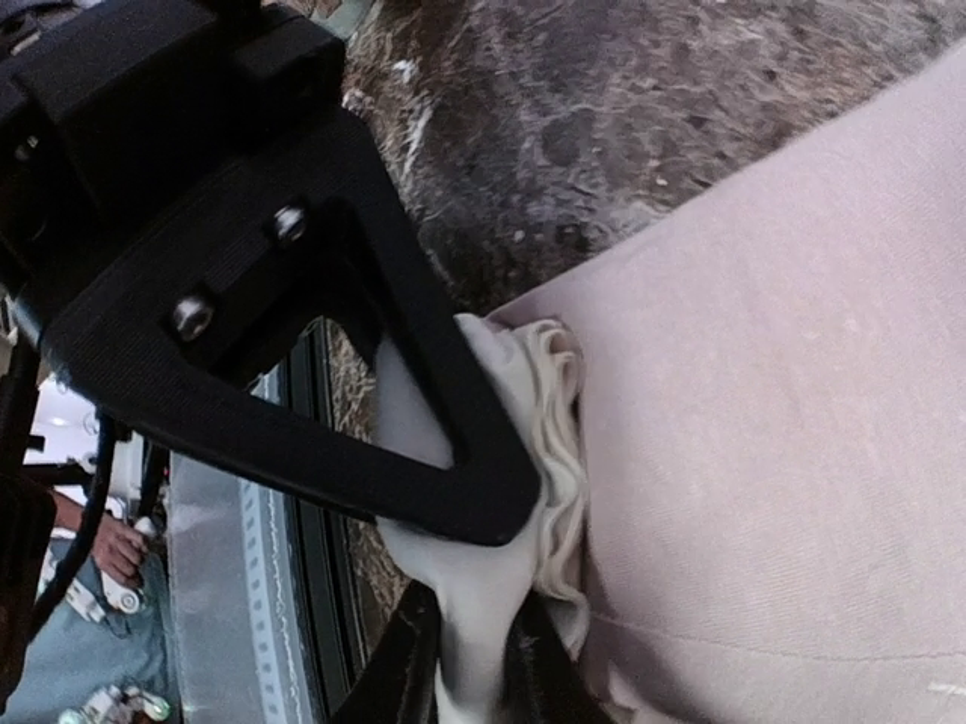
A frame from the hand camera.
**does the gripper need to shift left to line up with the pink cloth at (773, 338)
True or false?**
false

